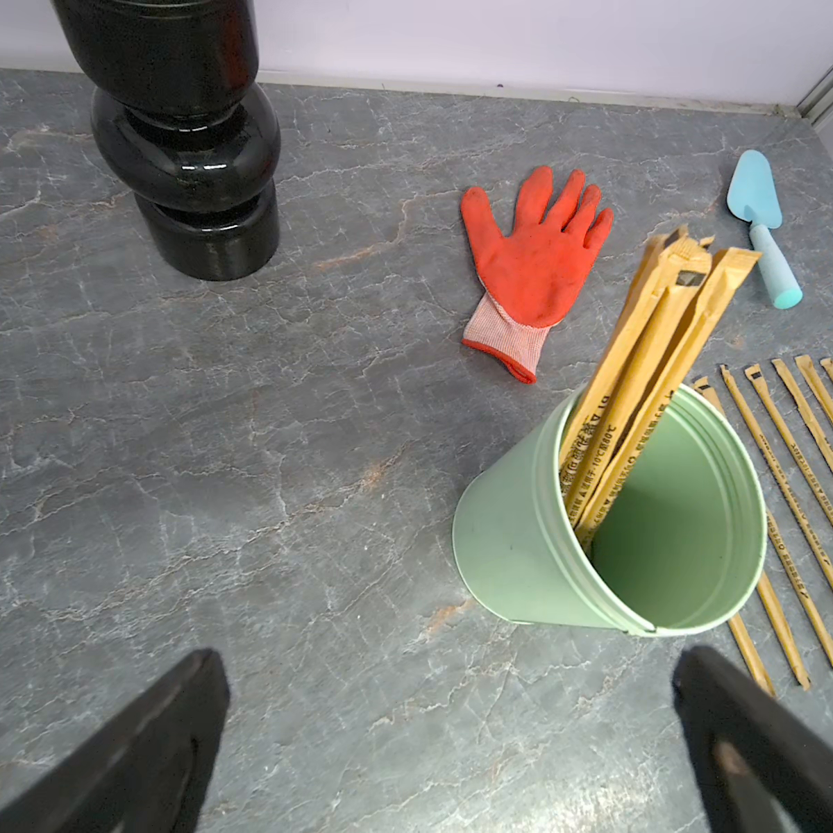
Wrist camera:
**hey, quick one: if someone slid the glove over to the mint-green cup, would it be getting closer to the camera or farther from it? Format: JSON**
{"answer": "closer"}

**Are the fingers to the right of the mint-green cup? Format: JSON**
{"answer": false}

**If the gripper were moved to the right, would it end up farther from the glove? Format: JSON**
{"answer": false}

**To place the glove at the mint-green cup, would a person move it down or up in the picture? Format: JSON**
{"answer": "down"}

